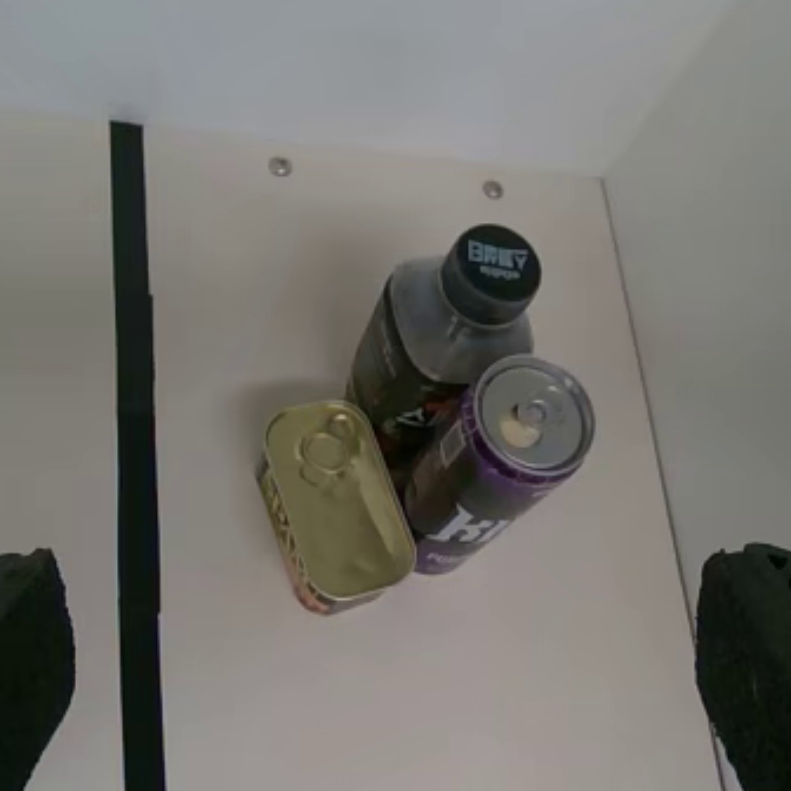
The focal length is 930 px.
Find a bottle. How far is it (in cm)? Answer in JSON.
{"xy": [446, 316], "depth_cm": 40.2}
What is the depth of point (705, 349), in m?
0.545
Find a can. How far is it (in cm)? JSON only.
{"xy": [521, 431], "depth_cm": 38.1}
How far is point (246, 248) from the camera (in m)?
0.538
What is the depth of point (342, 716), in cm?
46.8
